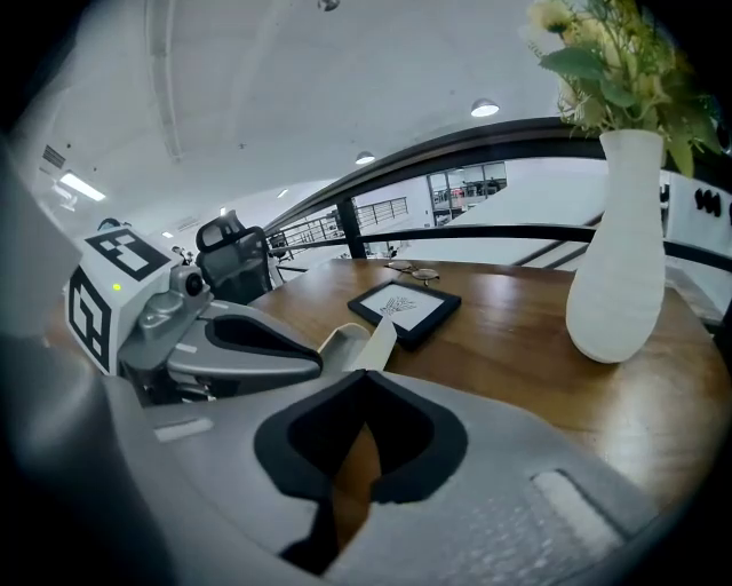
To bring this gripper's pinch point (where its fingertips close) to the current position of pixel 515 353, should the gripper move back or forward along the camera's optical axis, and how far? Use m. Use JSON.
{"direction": "forward", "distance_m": 0.030}

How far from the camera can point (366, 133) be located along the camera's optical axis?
362.7cm

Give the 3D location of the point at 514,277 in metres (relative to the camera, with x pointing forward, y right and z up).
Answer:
(0.246, 0.255, 0.017)

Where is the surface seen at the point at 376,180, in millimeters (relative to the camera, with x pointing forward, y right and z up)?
(473, 30, 324)

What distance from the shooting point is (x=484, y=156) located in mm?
270

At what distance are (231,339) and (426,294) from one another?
25.0 cm

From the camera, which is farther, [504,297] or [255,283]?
[255,283]

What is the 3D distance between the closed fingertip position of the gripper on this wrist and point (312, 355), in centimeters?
3.6

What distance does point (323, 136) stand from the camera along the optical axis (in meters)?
3.217

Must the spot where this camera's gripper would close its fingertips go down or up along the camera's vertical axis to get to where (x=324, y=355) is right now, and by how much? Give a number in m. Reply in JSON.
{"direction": "down", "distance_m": 0.032}

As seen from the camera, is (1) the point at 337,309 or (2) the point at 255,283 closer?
(1) the point at 337,309

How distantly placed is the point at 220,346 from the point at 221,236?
112.2 centimetres

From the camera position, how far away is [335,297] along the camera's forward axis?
36.2 centimetres

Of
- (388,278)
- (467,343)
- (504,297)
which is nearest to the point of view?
(467,343)

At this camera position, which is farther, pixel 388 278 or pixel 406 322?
pixel 388 278

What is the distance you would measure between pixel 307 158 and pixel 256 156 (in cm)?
119.3

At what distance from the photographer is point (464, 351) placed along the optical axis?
0.162 m

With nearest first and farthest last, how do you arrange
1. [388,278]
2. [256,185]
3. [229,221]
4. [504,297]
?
1. [504,297]
2. [388,278]
3. [229,221]
4. [256,185]

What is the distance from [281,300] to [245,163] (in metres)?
4.098

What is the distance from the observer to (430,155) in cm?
33.6

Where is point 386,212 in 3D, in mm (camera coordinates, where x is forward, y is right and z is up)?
(5883, 679, 2691)

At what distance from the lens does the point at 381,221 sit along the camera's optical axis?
5853 mm

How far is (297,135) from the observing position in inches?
113.85

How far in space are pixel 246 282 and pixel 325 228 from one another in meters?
4.468

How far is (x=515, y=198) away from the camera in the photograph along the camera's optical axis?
1224 millimetres

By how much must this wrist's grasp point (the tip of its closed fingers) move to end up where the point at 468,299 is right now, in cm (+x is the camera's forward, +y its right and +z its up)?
(12.9, 15.8, 3.5)

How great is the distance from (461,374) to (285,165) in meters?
4.684
